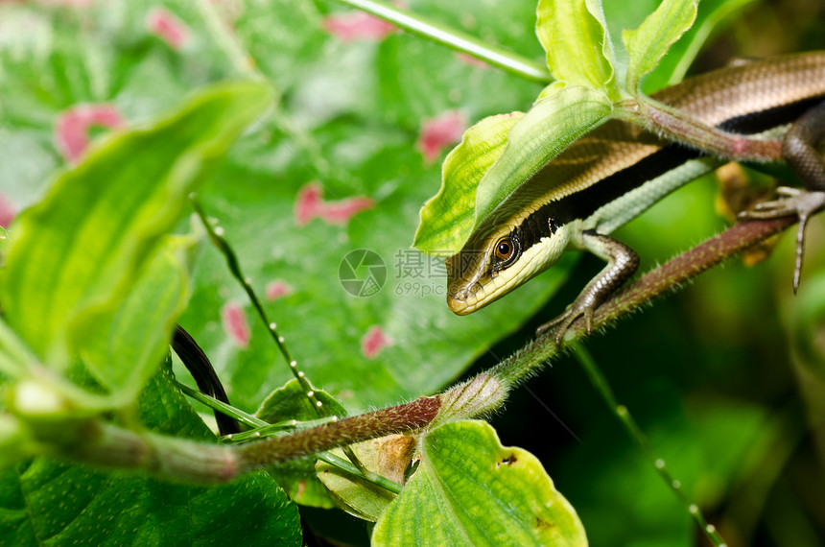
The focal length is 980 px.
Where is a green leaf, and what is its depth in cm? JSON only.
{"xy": [478, 495], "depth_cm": 15.0}
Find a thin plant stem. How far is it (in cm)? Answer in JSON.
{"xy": [270, 326], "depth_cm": 16.3}
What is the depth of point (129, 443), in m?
0.116
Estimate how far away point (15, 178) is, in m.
0.233
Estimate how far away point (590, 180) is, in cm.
20.8
